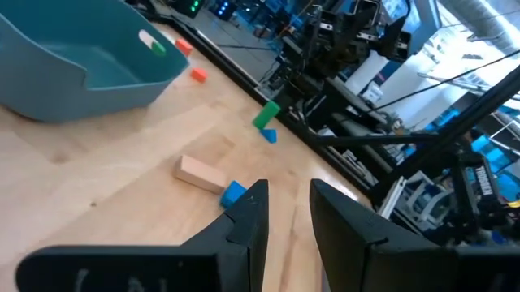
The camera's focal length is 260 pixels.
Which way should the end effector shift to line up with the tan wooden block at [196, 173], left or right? left
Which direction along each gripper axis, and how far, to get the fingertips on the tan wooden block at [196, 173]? left by 8.8 cm; down by 7.6 cm; forward by 18.2 cm
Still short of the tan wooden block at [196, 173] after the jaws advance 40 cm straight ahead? no
